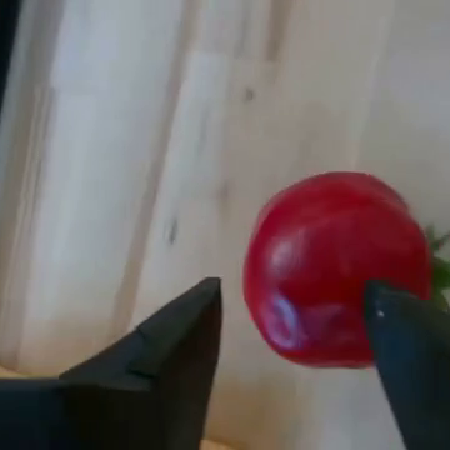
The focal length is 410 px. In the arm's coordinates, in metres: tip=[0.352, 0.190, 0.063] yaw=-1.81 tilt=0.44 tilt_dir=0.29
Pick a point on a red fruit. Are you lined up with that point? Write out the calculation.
Red fruit: at (338, 238)
Going straight down, the gripper lands at: (301, 296)
Offset right in the image ≈ 0.011 m
Offset up in the image ≈ 0.016 m
Image right, in the arm's axes = (cos(yaw), sin(yaw)) = (cos(-1.81), sin(-1.81)) = (-0.237, -0.972)
Image up, in the arm's axes = (-sin(yaw), cos(yaw)) = (0.972, -0.237)
Move = offset right · image right + offset up · image up = 0.011 · (-0.237, -0.972) + 0.016 · (0.972, -0.237) = (0.013, -0.014) m
Target = tip + move = (0.352, 0.190) + (0.013, -0.014) = (0.365, 0.176) m
Distance to move = √(0.013² + (-0.014)²) = 0.019 m
Lined up (within 0.02 m)? 0.019 < 0.02, so yes
